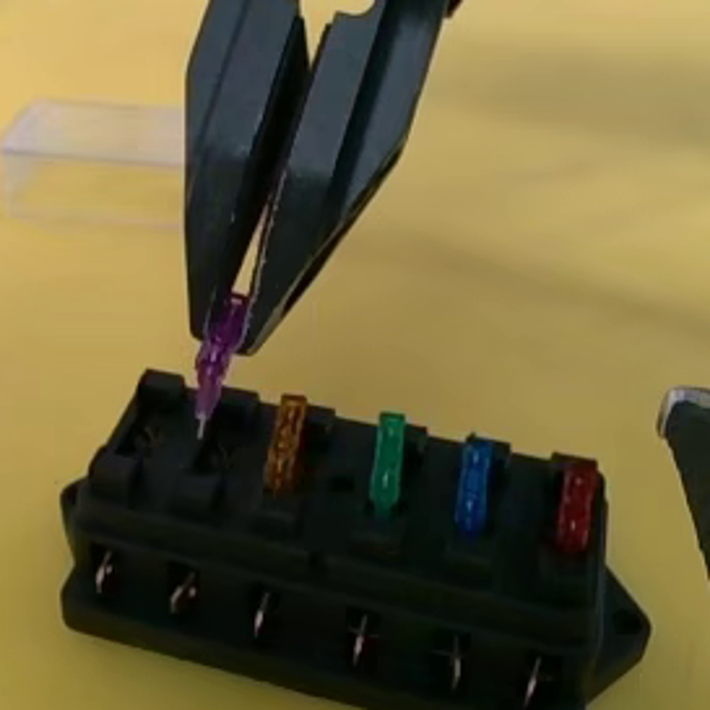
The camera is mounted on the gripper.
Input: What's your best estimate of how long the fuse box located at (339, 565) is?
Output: About 4.1 in.
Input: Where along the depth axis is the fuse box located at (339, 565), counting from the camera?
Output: The depth is 6.8 in.
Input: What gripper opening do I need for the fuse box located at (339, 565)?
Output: Maybe 2.0 in.
